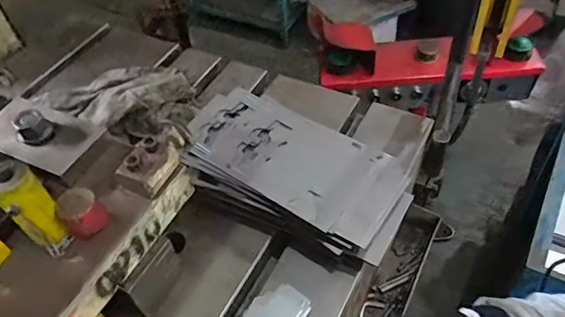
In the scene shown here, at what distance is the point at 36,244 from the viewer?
0.507 metres

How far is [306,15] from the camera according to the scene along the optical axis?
2633 mm

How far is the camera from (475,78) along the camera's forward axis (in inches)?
48.66

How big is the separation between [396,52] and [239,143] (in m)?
0.714

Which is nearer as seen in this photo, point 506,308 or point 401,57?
point 506,308

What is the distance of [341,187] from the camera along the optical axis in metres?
0.612

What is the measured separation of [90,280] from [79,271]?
1.6cm

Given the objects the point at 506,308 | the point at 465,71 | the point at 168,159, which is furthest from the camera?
the point at 465,71

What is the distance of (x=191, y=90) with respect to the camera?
82.1cm

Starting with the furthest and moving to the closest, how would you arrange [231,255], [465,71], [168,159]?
[465,71] > [231,255] > [168,159]

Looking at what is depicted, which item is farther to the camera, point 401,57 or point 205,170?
point 401,57

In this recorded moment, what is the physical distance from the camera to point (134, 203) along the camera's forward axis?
535mm

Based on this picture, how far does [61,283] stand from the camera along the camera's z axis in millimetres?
478

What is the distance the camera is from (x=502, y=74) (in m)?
1.213

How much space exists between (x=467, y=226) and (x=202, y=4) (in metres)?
1.833

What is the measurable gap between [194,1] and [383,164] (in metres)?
2.290

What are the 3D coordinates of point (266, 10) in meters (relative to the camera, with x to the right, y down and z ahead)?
(-0.086, -0.821, 2.672)

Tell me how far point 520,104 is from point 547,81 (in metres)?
0.106

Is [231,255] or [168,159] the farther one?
[231,255]

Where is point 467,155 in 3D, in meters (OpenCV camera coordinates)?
(0.693, -0.013, 1.765)

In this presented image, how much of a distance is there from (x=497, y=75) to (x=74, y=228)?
1.088 m

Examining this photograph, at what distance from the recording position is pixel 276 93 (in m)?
0.841

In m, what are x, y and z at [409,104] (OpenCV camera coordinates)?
(0.350, -0.150, 1.308)
